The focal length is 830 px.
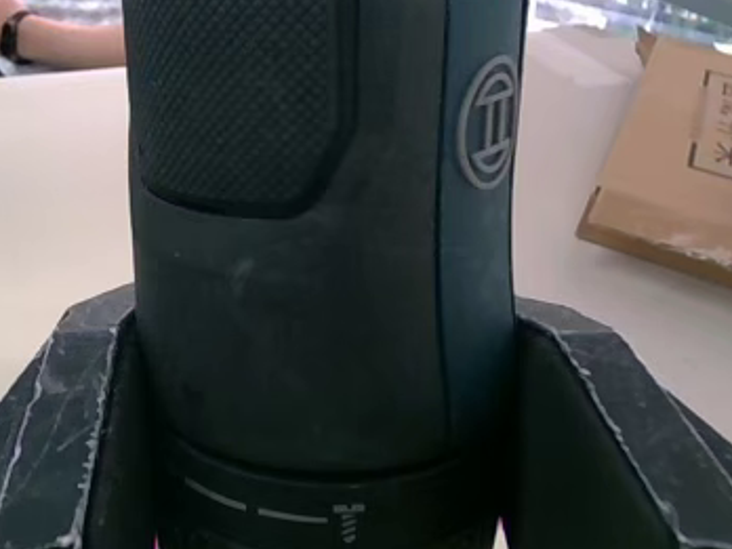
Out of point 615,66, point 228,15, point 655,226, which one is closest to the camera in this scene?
point 228,15

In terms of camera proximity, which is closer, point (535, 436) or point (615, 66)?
point (535, 436)

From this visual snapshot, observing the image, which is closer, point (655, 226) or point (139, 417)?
point (139, 417)

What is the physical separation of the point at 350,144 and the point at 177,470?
38 mm

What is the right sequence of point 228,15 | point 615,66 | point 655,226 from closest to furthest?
point 228,15, point 655,226, point 615,66

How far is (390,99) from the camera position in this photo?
63 mm

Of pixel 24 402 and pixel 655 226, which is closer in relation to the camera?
pixel 24 402

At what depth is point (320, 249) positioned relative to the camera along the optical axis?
6.7 centimetres

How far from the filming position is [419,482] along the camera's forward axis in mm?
78

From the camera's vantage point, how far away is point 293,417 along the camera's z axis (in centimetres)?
7.3

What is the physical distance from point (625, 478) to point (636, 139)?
0.581 m

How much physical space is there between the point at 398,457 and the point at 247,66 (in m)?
0.037

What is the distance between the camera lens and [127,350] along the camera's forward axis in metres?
0.076

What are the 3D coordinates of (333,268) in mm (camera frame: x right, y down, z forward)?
(-3, -1, 67)

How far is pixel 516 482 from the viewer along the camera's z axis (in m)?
0.087

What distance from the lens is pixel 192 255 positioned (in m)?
0.070

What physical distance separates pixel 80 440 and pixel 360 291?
2.5 cm

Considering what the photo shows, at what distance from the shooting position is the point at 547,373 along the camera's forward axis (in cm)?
7.8

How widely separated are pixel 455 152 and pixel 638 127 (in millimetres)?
597

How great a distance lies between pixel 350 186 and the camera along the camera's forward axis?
0.065 meters

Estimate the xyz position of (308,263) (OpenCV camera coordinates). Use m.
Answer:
(-0.005, -0.001, 0.067)

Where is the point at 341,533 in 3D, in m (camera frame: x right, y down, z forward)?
(-0.002, 0.024, 0.078)
